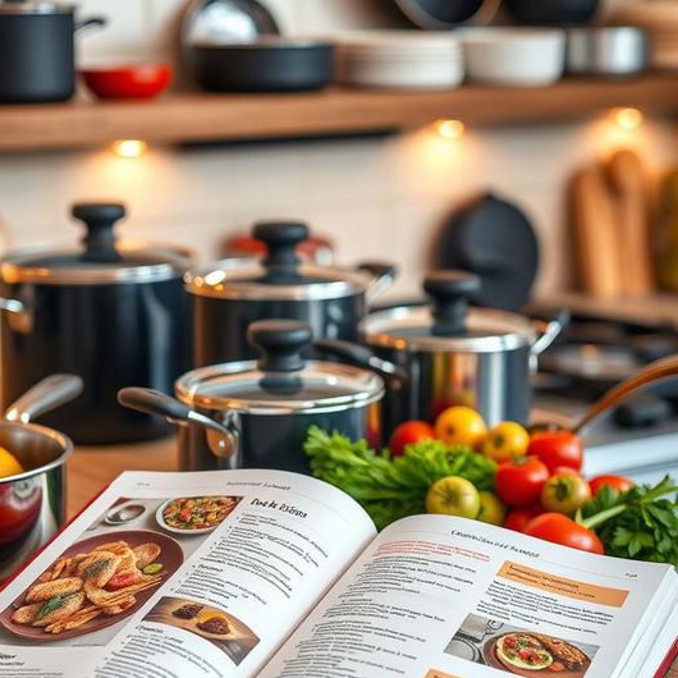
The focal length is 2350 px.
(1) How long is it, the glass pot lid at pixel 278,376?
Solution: I'd guess 0.18m.
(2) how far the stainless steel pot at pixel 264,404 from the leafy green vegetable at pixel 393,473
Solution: Around 0.13m.
